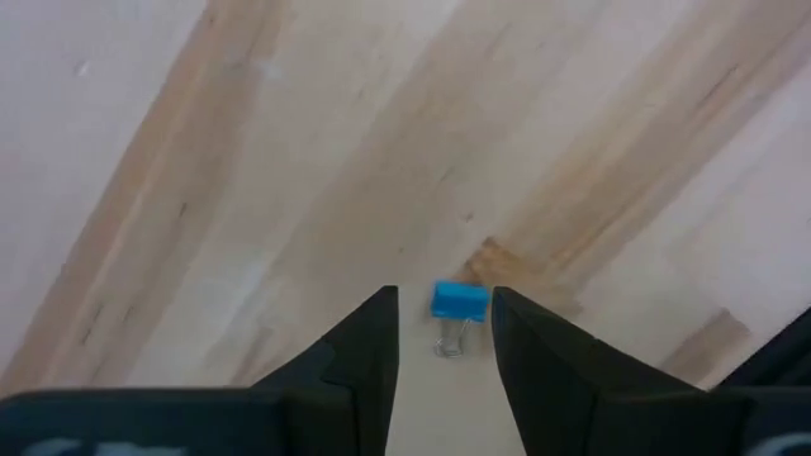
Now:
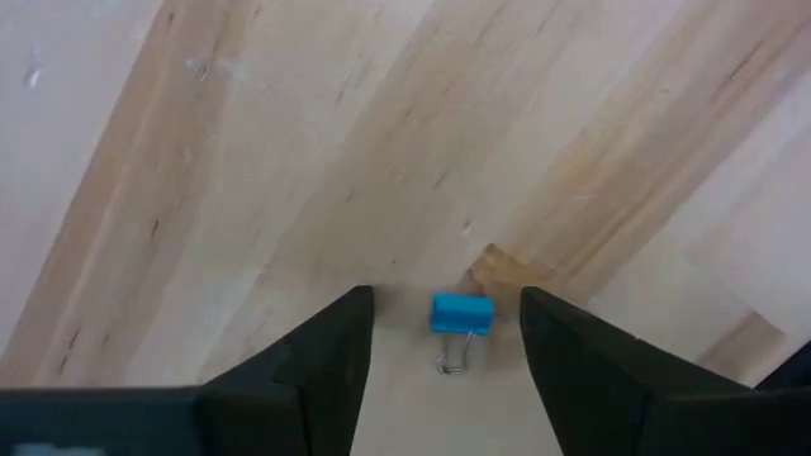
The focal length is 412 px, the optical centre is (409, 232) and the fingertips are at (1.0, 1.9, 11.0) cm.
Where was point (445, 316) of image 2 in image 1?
[444, 303]
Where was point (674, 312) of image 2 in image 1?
[652, 307]
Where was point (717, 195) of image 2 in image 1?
[695, 201]
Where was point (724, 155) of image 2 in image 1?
[702, 164]
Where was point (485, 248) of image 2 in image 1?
[484, 241]
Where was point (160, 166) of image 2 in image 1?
[192, 154]
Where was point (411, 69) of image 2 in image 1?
[425, 75]
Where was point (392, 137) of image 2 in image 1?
[404, 136]
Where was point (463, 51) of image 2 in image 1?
[473, 60]
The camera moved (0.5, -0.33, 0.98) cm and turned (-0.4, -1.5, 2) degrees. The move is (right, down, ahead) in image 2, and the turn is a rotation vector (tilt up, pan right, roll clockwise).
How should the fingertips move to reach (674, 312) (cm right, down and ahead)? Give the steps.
Same point in image 1: (652, 307)
Lens distortion: small
Without the rotation = (652, 307) rotated by (0.4, 1.5, -2) degrees = (669, 296)
Parallax in y = 296 − 312 = -16 px
Pixels from centre = 296 − 232 = 64 px
Depth = (focal length × move down − pixels from centre × move ahead) / parallax = (412 × (-0.33) − 64 × 0.98) / (-16) = (-135.96 − 62.72) / (-16) = -198.68 / (-16) = 12.4 cm
Right of the camera = (x − centre x) × depth / focal length = (674 − 409) × 12.4 / 412 = 8.0 cm
Down from the camera = (y − centre y) × depth / focal length = (312 − 232) × 12.4 / 412 = 2.4 cm
From the fingertips = (right, down, depth) − fingertips = (8.0, 2.4, 12.4) − (1.0, 1.9, 11.0) = (7.0, 0.5, 1.4) cm
Between the fingers? no
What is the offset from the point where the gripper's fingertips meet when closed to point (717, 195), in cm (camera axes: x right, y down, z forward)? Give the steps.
Same point in image 1: (695, 201)
Lens distortion: small
Without the rotation = (695, 201) rotated by (0.4, 1.5, -2) degrees = (710, 187)
Parallax in y = 187 − 195 = -8 px, too small to triangulate
Depth ≈ 11.3 cm
Right of the camera ≈ 8.6 cm
Down from the camera ≈ -1.0 cm
From the fingertips = (right, down, depth) − fingertips = (8.6, -1.0, 11.3) − (1.0, 1.9, 11.0) = (7.6, -2.9, 0.3) cm
Between the fingers? no
